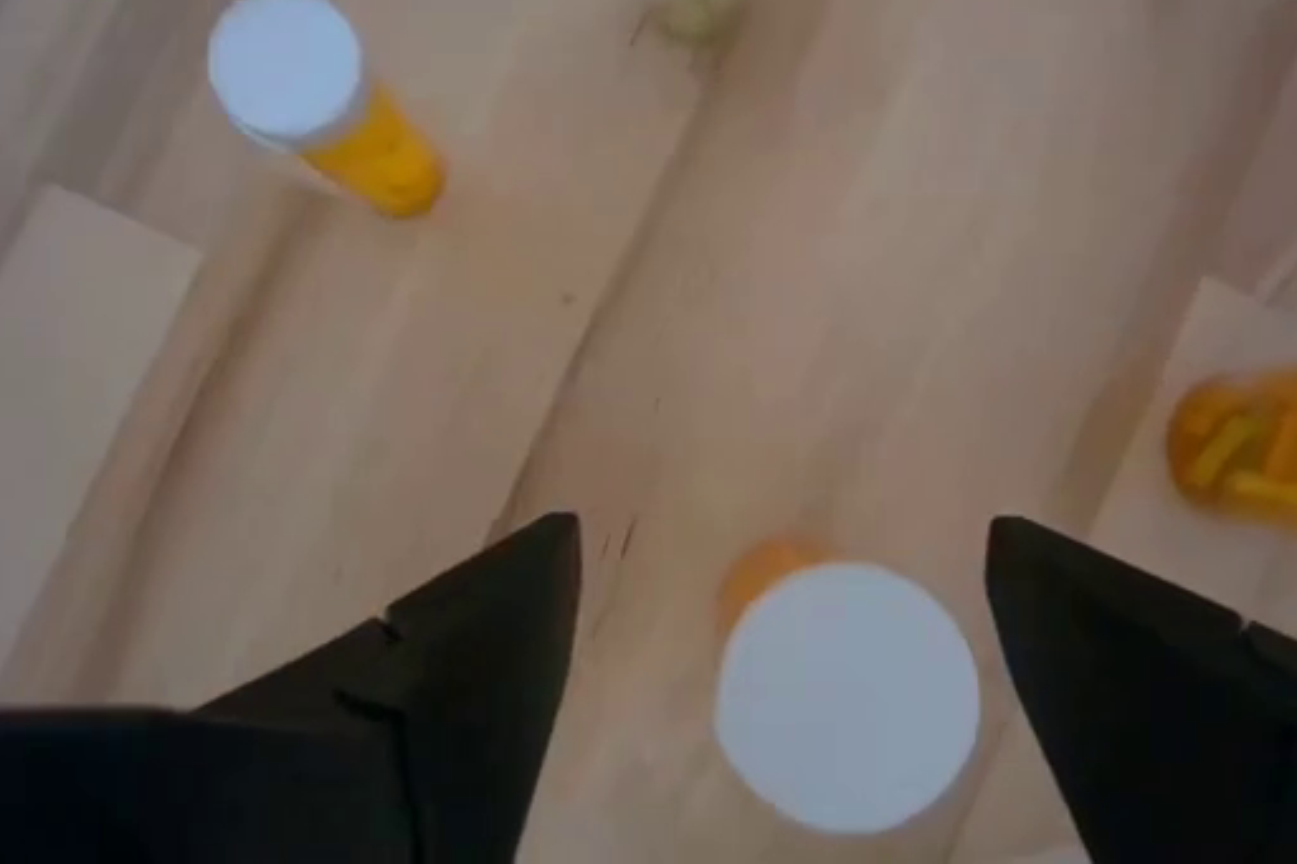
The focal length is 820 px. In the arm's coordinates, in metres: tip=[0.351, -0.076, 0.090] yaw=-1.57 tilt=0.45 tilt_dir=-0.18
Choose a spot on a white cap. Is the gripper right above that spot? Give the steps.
White cap: pixel (847, 703)
Where the gripper would land: (728, 529)
Error right in the image: about 0.015 m
Error up in the image: about -0.027 m
Image right, in the arm's axes = (cos(yaw), sin(yaw)) = (cos(-1.57), sin(-1.57)) = (0.001, -1.000)
Image up, in the arm's axes = (-sin(yaw), cos(yaw)) = (1.000, 0.001)
Move = error right * image right + error up * image up = 0.015 * (0.001, -1.000) + (-0.027) * (1.000, 0.001) = (-0.027, -0.015) m
New position = tip + move = (0.351, -0.076) + (-0.027, -0.015) = (0.324, -0.091) m
Length of the move = sqrt((-0.027)^2 + (-0.015)^2) = 0.031 m
Lined up (within 0.02 m)? 0.031 >= 0.02, so no
